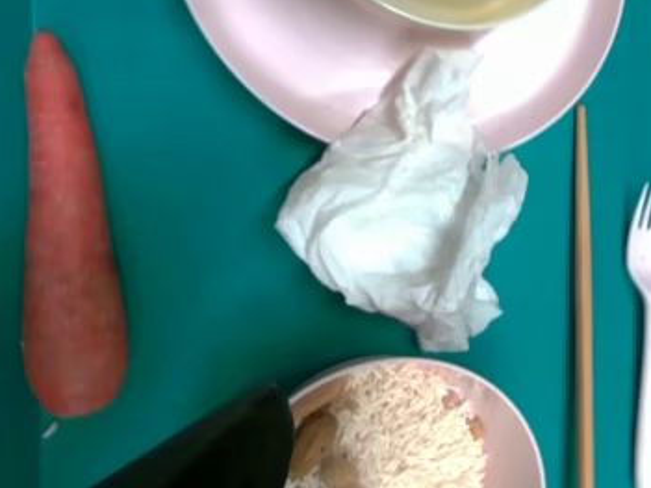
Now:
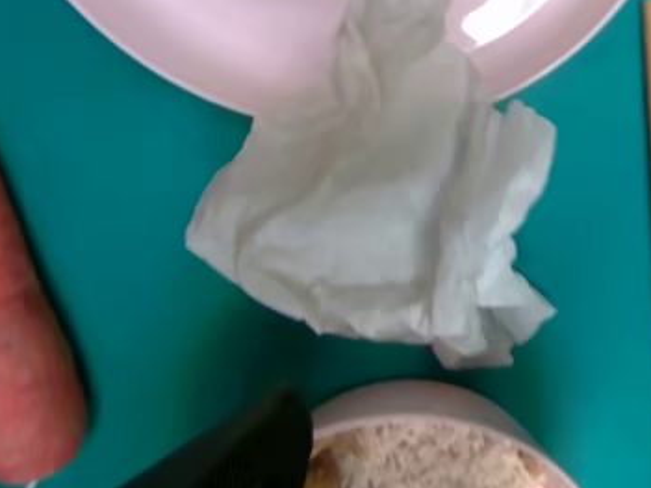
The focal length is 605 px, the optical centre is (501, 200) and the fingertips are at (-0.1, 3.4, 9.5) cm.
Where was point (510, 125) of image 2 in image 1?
[505, 169]
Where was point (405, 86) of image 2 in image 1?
[439, 134]
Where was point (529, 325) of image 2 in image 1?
[483, 321]
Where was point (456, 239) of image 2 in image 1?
[471, 238]
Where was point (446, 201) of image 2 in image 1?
[464, 212]
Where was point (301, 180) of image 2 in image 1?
[369, 187]
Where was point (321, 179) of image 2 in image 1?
[382, 187]
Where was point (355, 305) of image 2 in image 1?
[378, 285]
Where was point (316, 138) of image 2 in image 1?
[381, 159]
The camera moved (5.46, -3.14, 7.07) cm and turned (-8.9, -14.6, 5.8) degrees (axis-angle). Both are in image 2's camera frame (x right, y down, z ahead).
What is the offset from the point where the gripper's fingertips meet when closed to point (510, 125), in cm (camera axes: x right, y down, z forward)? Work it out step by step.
Same point in image 1: (505, 169)
Lens distortion: small
Corrected for the turn = (505, 169) rotated by (8.9, 14.6, -5.8) degrees = (656, 62)
Shift in x = 656 - 510 = 146 px
Pixels from centre = 656 - 501 = 155 px
Depth = (focal length × move right - pixels from centre × move ahead) / shift = (605 × 5.46 - 155 × 7.07) / 146 = (3303.3 - 1095.85) / 146 = 2207.45 / 146 = 15.1 cm
Right of the camera = (x - centre x) × depth / focal length = (510 - 501) × 15.1 / 605 = 0.2 cm
Down from the camera = (y - centre y) × depth / focal length = (125 - 200) × 15.1 / 605 = -1.9 cm
From the fingertips = (right, down, depth) - fingertips = (0.2, -1.9, 15.1) - (-0.1, 3.4, 9.5) = (0.3, -5.3, 5.6) cm
Is that point where the fingertips would close? no
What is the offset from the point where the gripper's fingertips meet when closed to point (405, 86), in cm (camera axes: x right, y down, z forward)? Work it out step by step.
Same point in image 1: (439, 134)
Lens distortion: small
Corrected for the turn = (439, 134) rotated by (8.9, 14.6, -5.8) degrees = (583, 34)
Shift in x = 583 - 405 = 178 px
Pixels from centre = 583 - 501 = 82 px
Depth = (focal length × move right - pixels from centre × move ahead) / shift = (605 × 5.46 - 82 × 7.07) / 178 = (3303.3 - 579.74) / 178 = 2723.56 / 178 = 15.3 cm
Right of the camera = (x - centre x) × depth / focal length = (405 - 501) × 15.3 / 605 = -2.4 cm
Down from the camera = (y - centre y) × depth / focal length = (86 - 200) × 15.3 / 605 = -2.9 cm
From the fingertips = (right, down, depth) - fingertips = (-2.4, -2.9, 15.3) - (-0.1, 3.4, 9.5) = (-2.3, -6.3, 5.8) cm
Is that point where the fingertips would close? no
